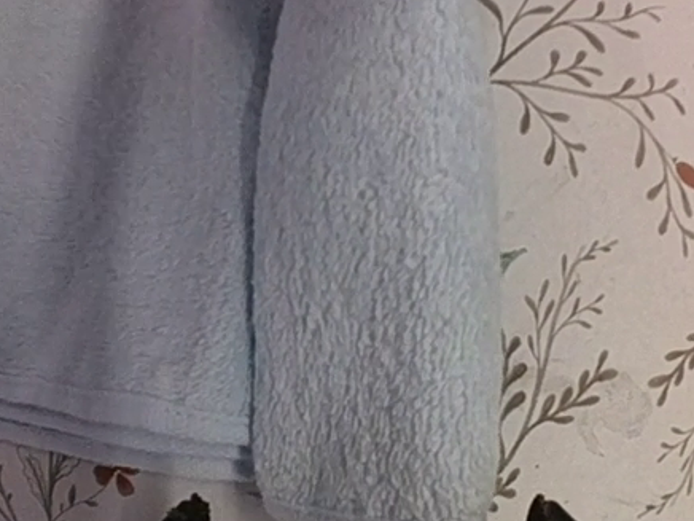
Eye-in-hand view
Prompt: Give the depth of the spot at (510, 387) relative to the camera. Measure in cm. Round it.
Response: 13 centimetres from the camera.

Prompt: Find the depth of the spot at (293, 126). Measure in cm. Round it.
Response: Roughly 11 centimetres from the viewpoint.

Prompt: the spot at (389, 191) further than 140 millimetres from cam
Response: no

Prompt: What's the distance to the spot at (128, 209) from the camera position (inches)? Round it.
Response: Depth: 6 inches.

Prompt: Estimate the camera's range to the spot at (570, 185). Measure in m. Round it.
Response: 0.14 metres from the camera.

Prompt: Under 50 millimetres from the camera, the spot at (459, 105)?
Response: no

